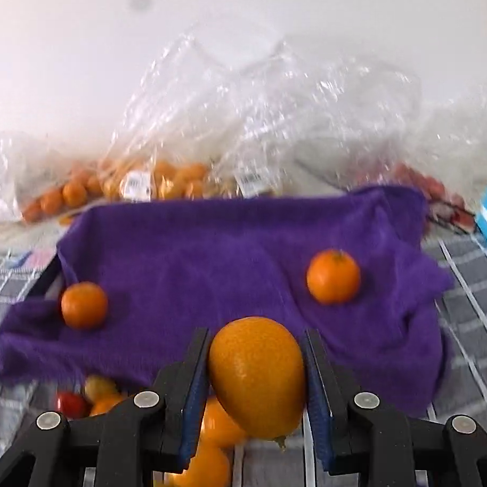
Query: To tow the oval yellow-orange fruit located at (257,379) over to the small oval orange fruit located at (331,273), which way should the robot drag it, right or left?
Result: right
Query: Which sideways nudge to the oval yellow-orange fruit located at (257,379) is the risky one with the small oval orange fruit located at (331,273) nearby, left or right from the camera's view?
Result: right
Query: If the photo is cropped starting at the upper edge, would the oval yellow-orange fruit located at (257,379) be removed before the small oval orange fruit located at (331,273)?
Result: no
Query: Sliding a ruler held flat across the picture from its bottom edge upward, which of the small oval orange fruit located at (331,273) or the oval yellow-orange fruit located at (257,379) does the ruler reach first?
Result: the oval yellow-orange fruit
